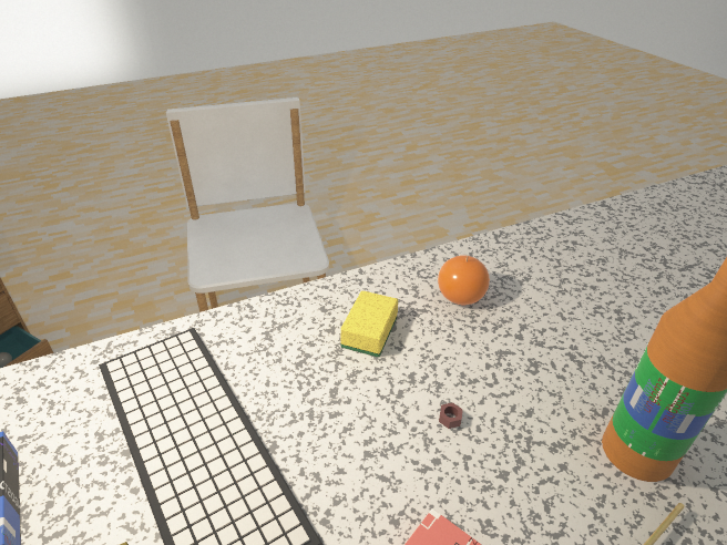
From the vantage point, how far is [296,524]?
20.48 inches

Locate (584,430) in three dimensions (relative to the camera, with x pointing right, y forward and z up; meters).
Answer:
(0.259, 0.635, -0.186)

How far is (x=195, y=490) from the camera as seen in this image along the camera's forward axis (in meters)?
0.549

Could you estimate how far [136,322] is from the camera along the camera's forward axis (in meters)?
2.122

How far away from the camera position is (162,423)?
2.004 ft

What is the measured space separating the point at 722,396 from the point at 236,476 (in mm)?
478

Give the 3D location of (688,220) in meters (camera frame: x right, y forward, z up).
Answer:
(0.592, 0.999, 0.093)

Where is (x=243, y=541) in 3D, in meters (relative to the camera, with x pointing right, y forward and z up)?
(-0.117, 0.509, -0.260)

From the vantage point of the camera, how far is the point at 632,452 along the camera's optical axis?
22.49 inches

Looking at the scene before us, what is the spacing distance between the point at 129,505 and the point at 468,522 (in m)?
0.352

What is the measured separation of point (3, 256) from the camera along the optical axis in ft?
8.077

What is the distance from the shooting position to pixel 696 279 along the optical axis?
33.99 inches

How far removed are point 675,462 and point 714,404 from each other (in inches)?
3.75

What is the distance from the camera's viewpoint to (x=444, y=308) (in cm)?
80.1

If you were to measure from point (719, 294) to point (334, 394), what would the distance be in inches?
16.48

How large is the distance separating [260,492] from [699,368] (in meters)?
0.433

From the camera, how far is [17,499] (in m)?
0.543
